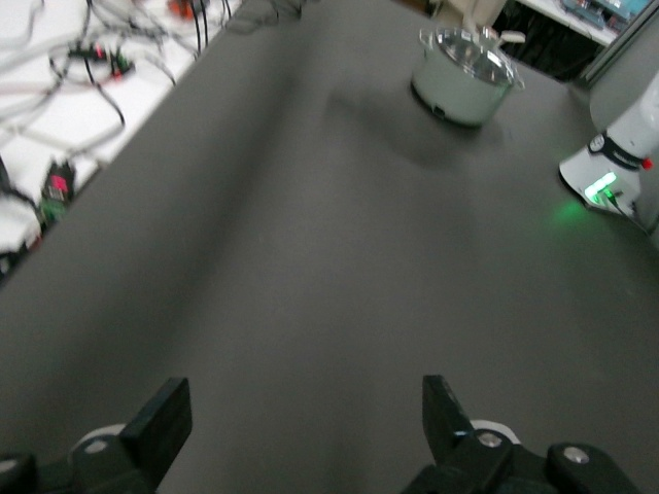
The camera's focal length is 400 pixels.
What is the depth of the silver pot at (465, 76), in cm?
92.6
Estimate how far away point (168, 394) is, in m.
0.134
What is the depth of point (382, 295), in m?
0.623
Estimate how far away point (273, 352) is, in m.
0.511
